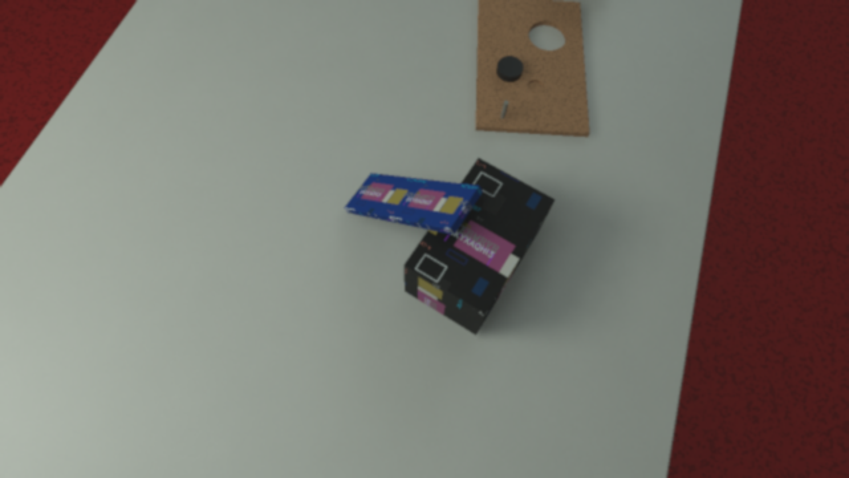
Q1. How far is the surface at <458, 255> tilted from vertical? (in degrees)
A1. 90 deg

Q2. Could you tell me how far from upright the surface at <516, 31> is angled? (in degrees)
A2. 90 deg

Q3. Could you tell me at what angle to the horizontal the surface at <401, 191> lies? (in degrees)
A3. 38 deg

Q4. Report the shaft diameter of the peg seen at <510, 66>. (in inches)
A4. 1.3 inches

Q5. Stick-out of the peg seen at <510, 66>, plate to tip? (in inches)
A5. 0.4 inches

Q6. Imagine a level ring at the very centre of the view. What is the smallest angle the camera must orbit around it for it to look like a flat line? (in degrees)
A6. 67 deg

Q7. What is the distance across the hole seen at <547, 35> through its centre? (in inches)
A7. 2.0 inches

